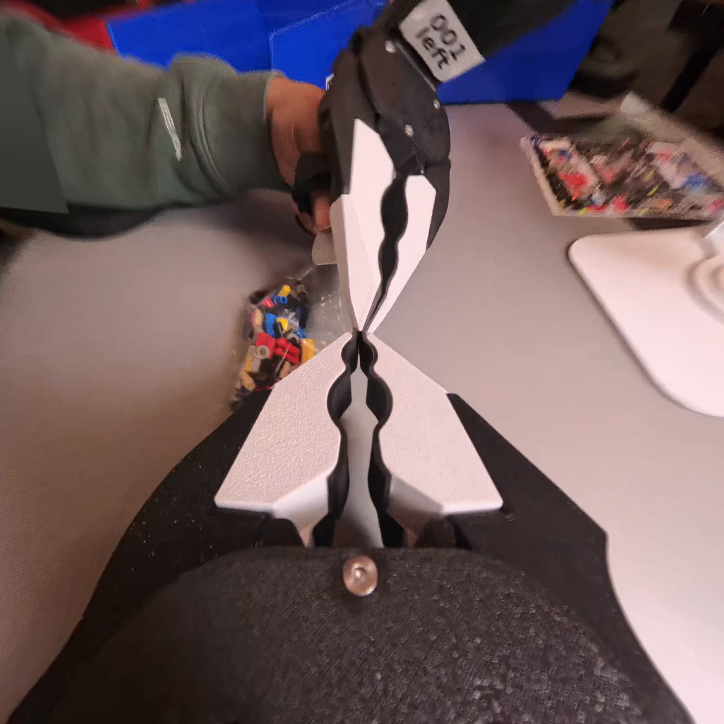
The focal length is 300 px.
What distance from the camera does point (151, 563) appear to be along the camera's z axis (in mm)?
54

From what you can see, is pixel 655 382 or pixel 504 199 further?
pixel 504 199

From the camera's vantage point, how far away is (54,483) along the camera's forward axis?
0.159 meters

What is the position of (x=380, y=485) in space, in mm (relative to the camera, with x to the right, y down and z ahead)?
(5, 30, 75)

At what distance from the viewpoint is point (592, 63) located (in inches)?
18.12

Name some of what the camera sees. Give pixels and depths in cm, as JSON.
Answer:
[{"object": "grey table", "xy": [117, 352], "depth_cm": 20.7}]

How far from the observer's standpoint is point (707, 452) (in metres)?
0.168

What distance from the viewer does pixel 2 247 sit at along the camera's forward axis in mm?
276

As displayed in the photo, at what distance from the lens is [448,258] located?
26.0 centimetres

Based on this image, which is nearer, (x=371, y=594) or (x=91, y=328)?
(x=371, y=594)

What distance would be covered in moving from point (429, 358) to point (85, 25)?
4.162ft

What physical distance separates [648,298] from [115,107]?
433mm

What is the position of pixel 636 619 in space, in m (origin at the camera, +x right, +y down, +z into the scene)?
(0.117, 0.110, 0.129)

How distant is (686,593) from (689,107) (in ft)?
10.038

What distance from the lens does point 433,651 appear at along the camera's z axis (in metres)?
0.042

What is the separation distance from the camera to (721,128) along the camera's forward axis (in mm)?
1317

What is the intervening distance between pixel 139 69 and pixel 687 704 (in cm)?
47.8

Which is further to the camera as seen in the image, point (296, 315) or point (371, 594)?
point (296, 315)
